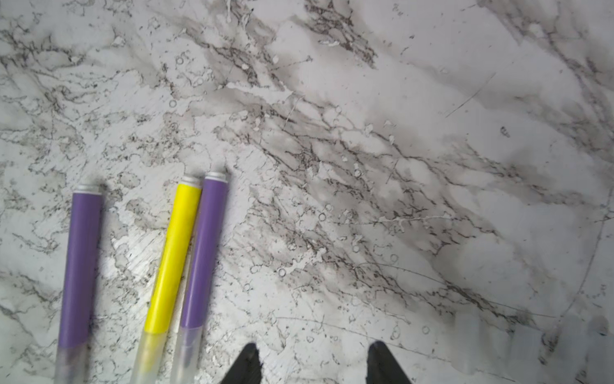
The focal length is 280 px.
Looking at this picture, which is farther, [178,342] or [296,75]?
[296,75]

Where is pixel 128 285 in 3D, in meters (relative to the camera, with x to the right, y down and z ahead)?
(-0.124, 0.061, 0.194)

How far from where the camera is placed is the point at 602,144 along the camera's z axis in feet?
0.694

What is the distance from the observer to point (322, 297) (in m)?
0.195

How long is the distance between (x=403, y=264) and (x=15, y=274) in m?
0.271

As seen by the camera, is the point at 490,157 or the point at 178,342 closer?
the point at 178,342

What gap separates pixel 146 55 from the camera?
0.694ft

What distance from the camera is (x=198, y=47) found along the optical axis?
0.698 ft

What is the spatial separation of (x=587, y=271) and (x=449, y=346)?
121 millimetres

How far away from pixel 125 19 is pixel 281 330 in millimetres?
241

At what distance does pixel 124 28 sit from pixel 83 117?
6.8 cm

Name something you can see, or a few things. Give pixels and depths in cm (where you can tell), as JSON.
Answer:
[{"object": "lone purple capped pen", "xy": [79, 263], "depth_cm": 18.4}, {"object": "clear plastic tube cap", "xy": [68, 375]}, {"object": "yellow capped pen", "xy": [173, 259], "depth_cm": 18.5}, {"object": "blurred translucent shapes", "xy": [571, 345], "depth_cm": 19.4}]

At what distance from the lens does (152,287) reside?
195 mm

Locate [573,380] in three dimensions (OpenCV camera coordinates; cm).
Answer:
(19.8, 13.0, 19.2)

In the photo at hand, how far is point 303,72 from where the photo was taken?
0.697 ft

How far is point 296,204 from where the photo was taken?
0.663 feet

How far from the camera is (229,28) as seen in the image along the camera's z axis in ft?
0.705
